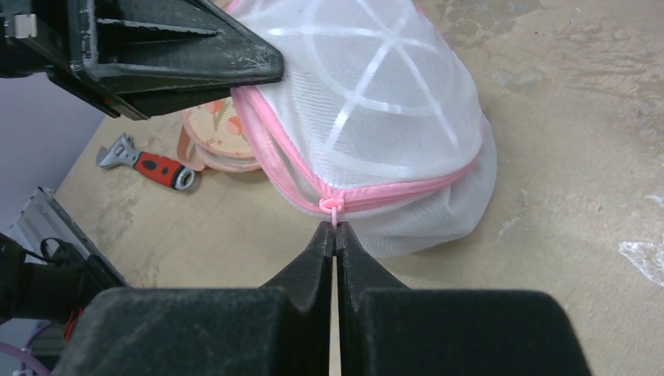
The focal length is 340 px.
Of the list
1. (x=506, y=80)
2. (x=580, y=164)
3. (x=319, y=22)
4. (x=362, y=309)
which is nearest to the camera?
(x=362, y=309)

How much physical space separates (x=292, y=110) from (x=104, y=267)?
421mm

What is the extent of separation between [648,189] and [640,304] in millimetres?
74

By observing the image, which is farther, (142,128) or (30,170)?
(30,170)

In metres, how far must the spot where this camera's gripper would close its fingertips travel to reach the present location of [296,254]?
0.179

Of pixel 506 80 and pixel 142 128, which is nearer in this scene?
pixel 506 80

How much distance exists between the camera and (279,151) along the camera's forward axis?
0.165 meters

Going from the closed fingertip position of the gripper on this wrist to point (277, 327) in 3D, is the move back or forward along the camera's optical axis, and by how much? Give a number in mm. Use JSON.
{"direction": "back", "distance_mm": 116}

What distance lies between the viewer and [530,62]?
11.13 inches

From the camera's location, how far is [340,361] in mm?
63

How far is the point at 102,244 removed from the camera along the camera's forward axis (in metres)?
0.467

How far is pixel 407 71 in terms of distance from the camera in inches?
7.19

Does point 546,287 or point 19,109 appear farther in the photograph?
point 19,109

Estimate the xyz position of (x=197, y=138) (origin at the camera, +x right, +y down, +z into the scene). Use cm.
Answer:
(-15.8, -6.2, 38.1)

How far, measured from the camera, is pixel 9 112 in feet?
1.781

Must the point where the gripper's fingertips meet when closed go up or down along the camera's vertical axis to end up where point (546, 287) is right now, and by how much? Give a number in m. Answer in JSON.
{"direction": "down", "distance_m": 0.047}

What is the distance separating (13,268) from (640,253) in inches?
21.80

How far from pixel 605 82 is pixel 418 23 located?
0.526ft

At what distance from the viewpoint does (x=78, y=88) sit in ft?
0.498

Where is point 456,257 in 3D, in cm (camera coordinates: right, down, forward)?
(8.9, 4.8, 25.4)

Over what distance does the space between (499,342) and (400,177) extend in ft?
0.448

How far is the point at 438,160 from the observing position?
0.578 ft

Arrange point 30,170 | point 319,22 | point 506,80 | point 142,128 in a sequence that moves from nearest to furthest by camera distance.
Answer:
point 319,22
point 506,80
point 142,128
point 30,170

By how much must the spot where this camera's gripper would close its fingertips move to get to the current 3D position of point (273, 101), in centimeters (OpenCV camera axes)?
(-3.0, -6.0, 1.7)

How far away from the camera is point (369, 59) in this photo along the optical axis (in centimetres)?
17.7

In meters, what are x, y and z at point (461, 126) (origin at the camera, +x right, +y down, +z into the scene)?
(0.069, -0.038, 0.190)

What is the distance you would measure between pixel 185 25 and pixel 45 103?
598mm
